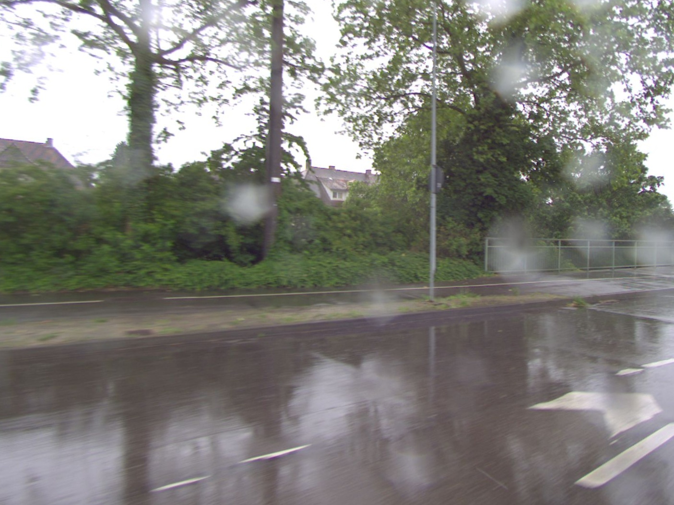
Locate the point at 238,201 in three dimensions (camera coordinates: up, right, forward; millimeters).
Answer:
(1426, -2804, 13926)

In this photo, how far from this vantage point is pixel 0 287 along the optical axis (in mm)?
10699

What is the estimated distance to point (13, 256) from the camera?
11048 mm

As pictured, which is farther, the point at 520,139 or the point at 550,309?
the point at 520,139

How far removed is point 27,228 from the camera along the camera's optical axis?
11928 mm

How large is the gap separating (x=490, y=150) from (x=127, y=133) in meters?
11.6

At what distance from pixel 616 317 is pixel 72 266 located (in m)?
12.0

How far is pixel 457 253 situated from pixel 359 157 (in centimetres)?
612

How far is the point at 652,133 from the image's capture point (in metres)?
14.5

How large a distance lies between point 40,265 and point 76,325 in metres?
4.67

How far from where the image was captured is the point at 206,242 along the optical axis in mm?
13922

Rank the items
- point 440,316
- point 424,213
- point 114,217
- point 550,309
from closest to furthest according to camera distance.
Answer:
point 440,316 < point 550,309 < point 114,217 < point 424,213

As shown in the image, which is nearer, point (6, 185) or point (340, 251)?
point (6, 185)

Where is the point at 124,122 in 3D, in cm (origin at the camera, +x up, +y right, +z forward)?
(303, -510, 1182)

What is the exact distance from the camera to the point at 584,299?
11.5 m

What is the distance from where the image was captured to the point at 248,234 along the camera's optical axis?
1468cm

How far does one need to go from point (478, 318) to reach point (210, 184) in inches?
328

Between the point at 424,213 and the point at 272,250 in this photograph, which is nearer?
the point at 272,250

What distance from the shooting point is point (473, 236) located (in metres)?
16.6

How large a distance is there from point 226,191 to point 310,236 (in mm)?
2760

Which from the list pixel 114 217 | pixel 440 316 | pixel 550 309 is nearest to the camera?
pixel 440 316

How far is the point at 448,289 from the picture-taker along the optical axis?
12.6 metres

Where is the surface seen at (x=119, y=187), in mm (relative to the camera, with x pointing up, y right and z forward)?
(1644, -5666, 12869)
